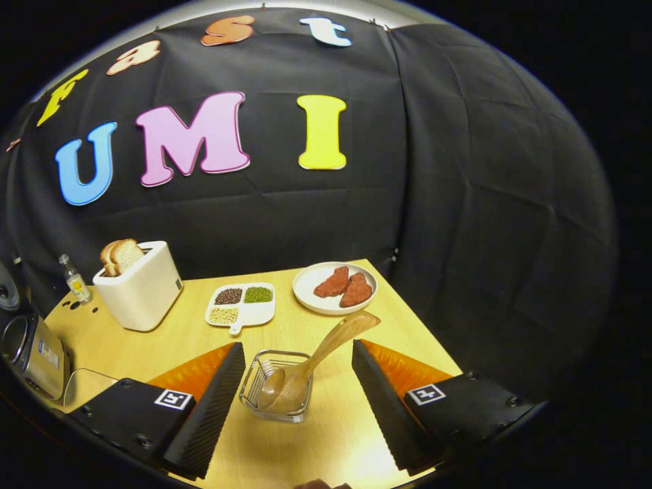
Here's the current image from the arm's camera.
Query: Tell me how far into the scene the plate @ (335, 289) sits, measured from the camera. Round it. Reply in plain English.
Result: The range from the camera to the plate @ (335, 289) is 19 inches.
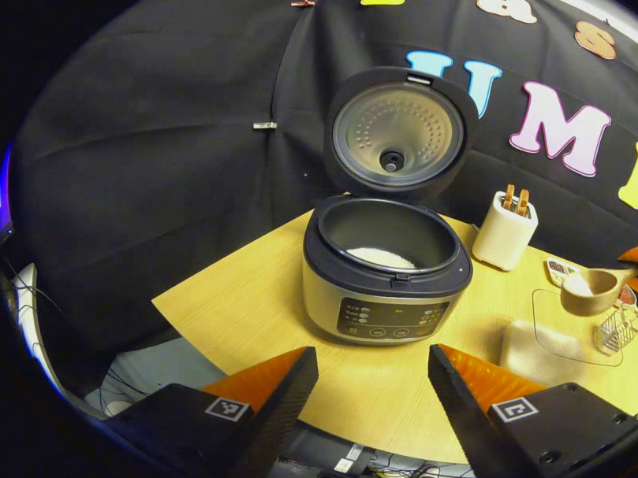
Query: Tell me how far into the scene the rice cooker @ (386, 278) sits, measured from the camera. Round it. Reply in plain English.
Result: The range from the camera to the rice cooker @ (386, 278) is 10 inches.
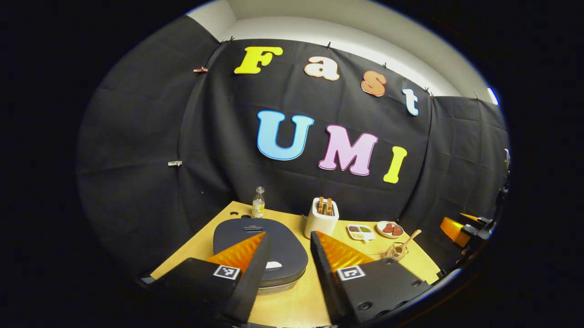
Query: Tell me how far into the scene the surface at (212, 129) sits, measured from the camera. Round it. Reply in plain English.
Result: The range from the camera to the surface at (212, 129) is 31 inches.
